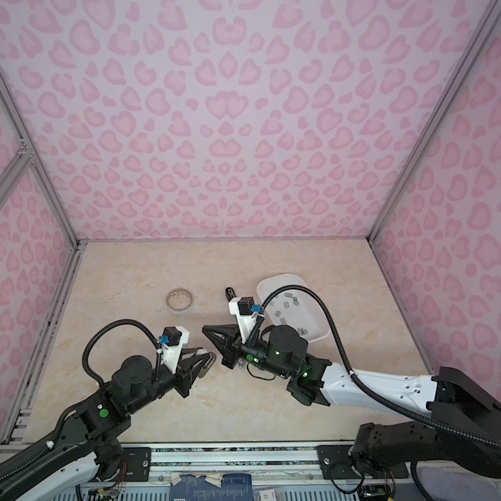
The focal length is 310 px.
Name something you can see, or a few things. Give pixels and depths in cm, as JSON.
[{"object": "clear tape roll", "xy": [180, 299], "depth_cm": 105.5}]
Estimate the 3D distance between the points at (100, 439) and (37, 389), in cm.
43.7
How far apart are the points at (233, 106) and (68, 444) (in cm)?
89.6
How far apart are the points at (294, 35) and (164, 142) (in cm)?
43.9
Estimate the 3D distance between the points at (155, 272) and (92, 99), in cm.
56.8
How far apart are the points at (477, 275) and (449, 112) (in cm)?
45.0
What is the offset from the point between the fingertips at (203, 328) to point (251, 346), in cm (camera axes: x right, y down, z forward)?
9.7, 1.9, -9.1
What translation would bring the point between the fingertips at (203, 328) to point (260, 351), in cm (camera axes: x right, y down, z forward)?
11.9, 3.2, -7.6
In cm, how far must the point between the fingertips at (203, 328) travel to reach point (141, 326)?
17.2
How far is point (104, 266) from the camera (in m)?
1.168
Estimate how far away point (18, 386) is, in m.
0.925
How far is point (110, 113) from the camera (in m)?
0.898
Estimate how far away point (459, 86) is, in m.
0.810
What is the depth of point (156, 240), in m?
1.259
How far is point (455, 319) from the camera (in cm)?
87.4
